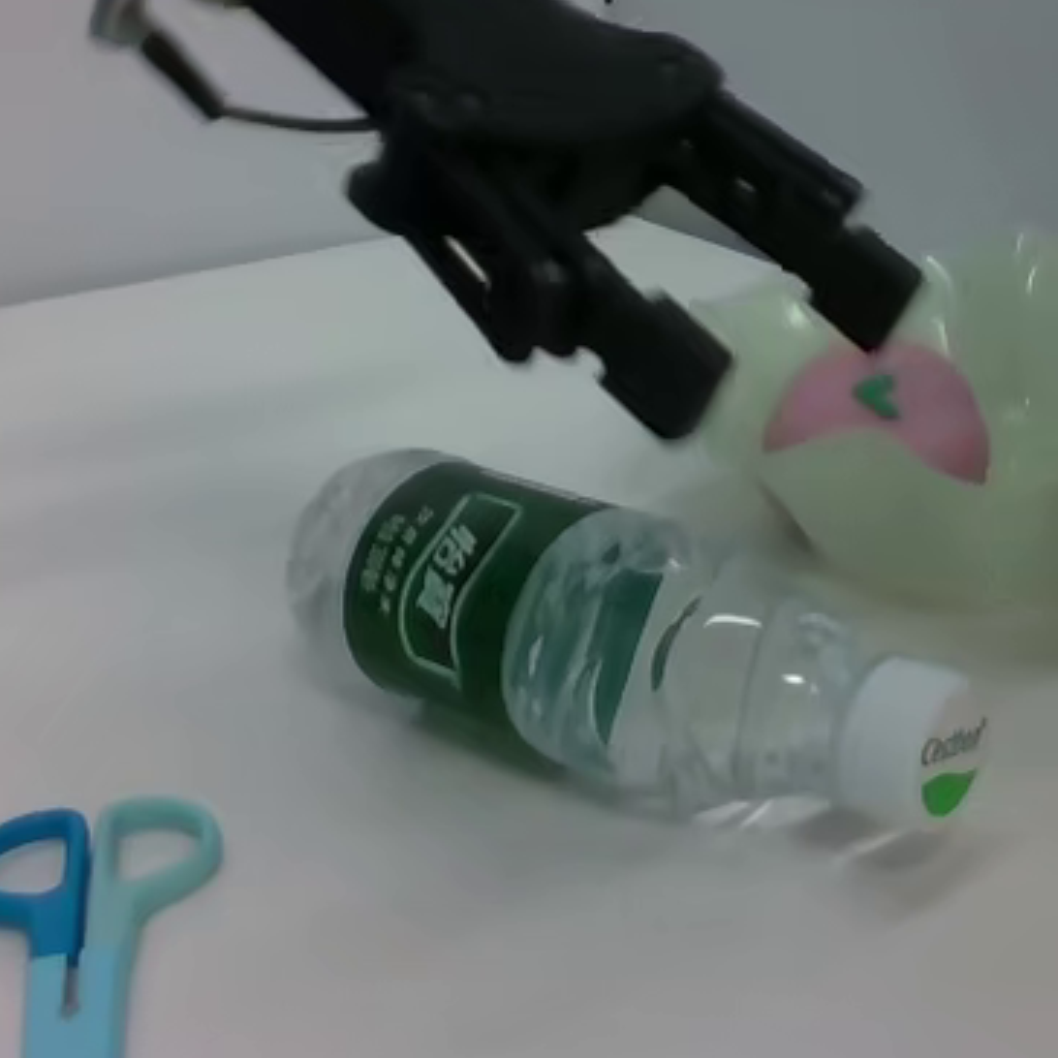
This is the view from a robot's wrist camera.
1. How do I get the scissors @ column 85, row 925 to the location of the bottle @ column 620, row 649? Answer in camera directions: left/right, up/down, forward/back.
4.2 inches to the right / 2.1 inches up / 0.4 inches forward
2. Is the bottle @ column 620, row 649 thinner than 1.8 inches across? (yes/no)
no
